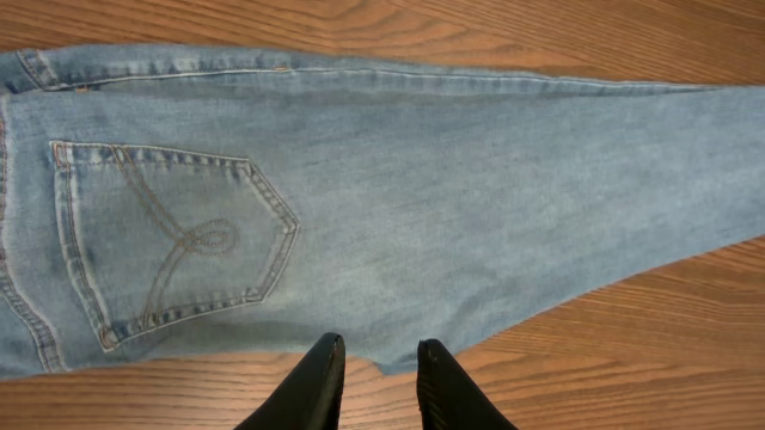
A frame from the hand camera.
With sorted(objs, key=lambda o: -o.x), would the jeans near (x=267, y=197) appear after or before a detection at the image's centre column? after
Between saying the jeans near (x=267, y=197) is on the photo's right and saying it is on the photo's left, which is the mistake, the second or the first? the first
